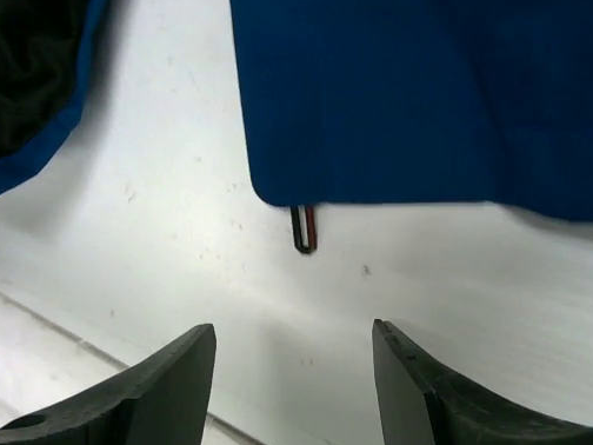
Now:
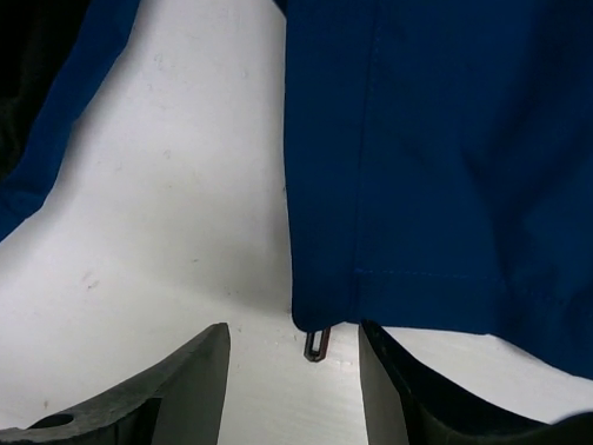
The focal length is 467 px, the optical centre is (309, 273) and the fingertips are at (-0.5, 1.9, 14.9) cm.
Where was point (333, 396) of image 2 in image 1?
[330, 291]
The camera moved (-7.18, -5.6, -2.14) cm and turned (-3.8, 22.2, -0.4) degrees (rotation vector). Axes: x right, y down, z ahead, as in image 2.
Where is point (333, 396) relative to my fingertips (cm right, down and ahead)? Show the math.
In image 1: (330, 291)
Lens distortion: small
With the camera's turn undone = (330, 291) rotated by (3.8, -22.2, 0.4) degrees = (142, 259)
Disparity in x = 142 - 333 = -191 px
Pixels from centre = 142 - 309 = -167 px
Depth = (focal length * move right - pixels from centre * move ahead) / disparity = (467 * (-7.18) - (-167) * (-2.14)) / (-191) = (-3353.06 - 357.38) / (-191) = -3710.44 / (-191) = 19.4 cm
Right of the camera = (x - centre x) * depth / focal length = (333 - 309) * 19.4 / 467 = 1.0 cm
Down from the camera = (y - centre y) * depth / focal length = (396 - 273) * 19.4 / 467 = 5.1 cm
Offset = (right, down, depth) - fingertips = (1.0, 5.1, 19.4) - (-0.5, 1.9, 14.9) = (1.5, 3.2, 4.5) cm
Is that point where the fingertips would close? no
